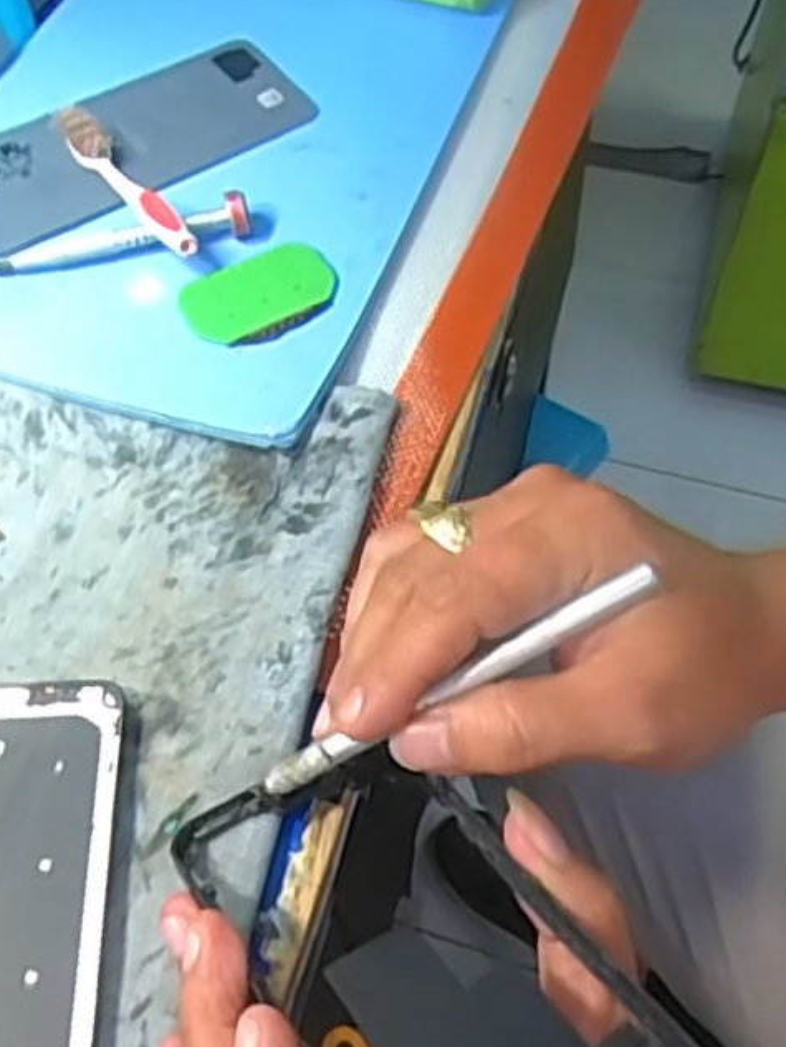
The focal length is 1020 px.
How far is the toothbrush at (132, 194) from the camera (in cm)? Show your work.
Edge pixels: (61, 112), (190, 258)
Actual span across the line of sight ≈ 7.7 cm
Span in pixels = √((190 - 61)² + (258 - 112)²) = 195 px
Distance from the camera = focal length × actual span / span in pixels = 1020 × 7.7 / 195 = 40.3 cm
